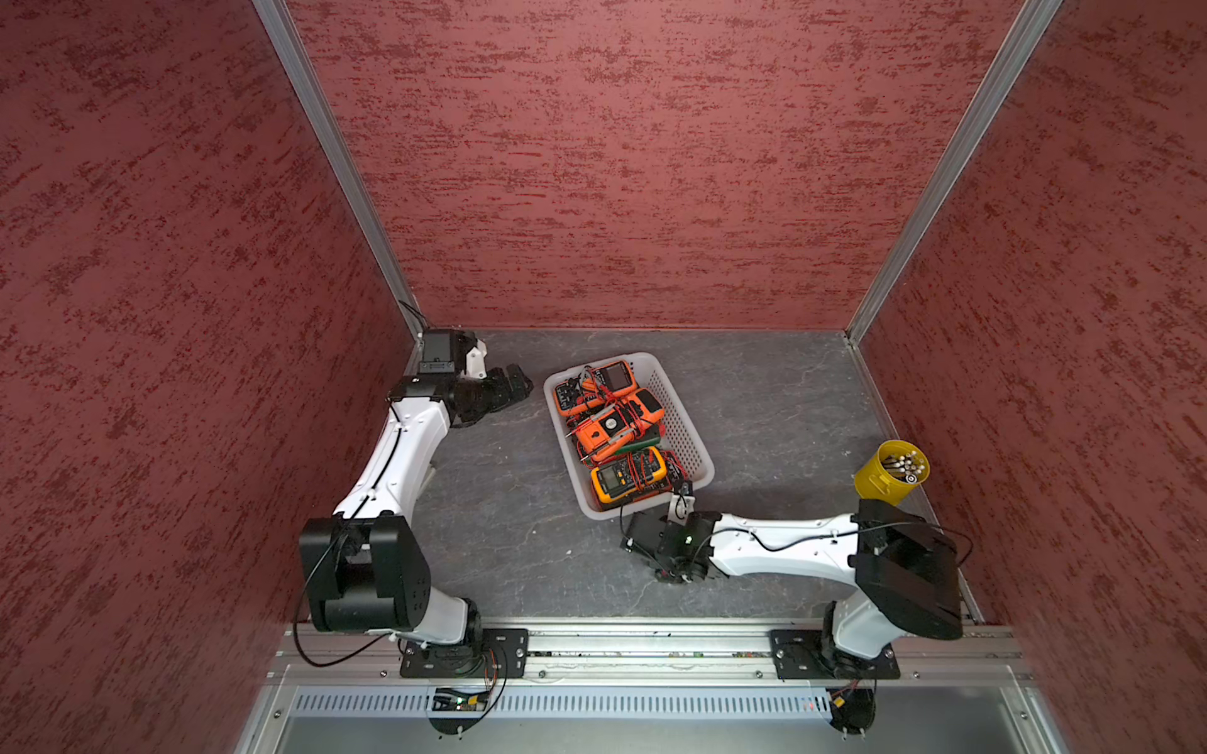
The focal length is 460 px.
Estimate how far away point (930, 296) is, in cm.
98.6
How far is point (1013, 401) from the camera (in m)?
0.776
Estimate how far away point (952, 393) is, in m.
0.918
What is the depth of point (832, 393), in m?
1.118
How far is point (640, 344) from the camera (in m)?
1.211
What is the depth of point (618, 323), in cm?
124.6
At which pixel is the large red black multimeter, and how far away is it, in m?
(660, 470), 0.874 m
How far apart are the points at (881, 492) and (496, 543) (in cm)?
74.6
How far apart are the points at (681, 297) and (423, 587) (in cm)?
90.3
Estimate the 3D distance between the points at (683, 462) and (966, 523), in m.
0.548
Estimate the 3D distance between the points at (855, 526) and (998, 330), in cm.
59.5
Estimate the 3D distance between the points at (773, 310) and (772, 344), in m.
0.090
